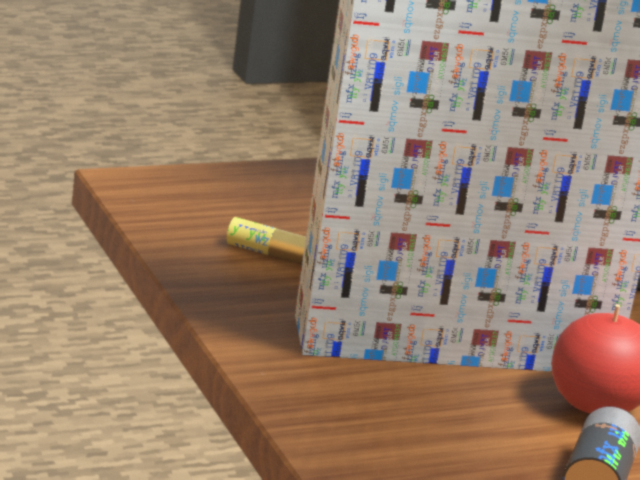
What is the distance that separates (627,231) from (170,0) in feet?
10.59

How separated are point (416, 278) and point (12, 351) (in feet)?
5.79

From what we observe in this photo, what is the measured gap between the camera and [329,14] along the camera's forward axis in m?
3.95

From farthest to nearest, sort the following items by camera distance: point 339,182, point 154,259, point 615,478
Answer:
point 154,259 → point 339,182 → point 615,478

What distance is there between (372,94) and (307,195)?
0.29 m

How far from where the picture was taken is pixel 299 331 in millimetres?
1230

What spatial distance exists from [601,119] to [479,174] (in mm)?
77

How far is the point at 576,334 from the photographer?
1.17 m

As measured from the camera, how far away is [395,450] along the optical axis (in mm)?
1126

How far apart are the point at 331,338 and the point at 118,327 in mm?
1811

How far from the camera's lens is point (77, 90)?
3810mm

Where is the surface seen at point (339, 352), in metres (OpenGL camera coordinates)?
(0.012, -0.067, -1.212)

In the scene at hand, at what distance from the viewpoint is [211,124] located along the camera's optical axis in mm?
3746

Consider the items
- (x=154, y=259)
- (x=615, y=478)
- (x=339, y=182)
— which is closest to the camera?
(x=615, y=478)

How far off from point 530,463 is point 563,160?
0.581 ft

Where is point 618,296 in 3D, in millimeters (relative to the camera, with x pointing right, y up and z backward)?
(179, -34, -1215)

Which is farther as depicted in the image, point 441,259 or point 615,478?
point 441,259

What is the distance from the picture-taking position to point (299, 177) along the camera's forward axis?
145.1cm

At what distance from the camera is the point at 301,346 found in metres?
1.22

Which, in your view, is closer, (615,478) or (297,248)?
(615,478)

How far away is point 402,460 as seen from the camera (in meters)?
1.12

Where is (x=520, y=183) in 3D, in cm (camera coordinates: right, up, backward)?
(11.6, 3.3, -117.5)

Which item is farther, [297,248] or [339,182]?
[297,248]
